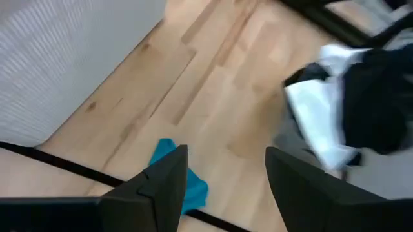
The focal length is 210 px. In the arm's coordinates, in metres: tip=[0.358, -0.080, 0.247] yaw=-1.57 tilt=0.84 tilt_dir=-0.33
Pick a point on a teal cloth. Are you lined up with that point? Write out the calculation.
Teal cloth: pixel (193, 190)
Spot straight below the gripper: (161, 192)
Error right in the image ≈ 0.045 m
Error up in the image ≈ 0.005 m
Image right, in the arm's axes = (cos(yaw), sin(yaw)) = (cos(-1.57), sin(-1.57)) = (0.001, -1.000)
Image up, in the arm's axes = (-sin(yaw), cos(yaw)) = (1.000, 0.001)
Move = error right × image right + error up × image up = 0.045 × (0.001, -1.000) + 0.005 × (1.000, 0.001) = (0.005, -0.045) m
Target = tip + move = (0.358, -0.080) + (0.005, -0.045) = (0.363, -0.125) m
Length of the move = √(0.005² + (-0.045)²) = 0.045 m
Lined up (within 0.02 m)? 0.045 ≥ 0.02, so no
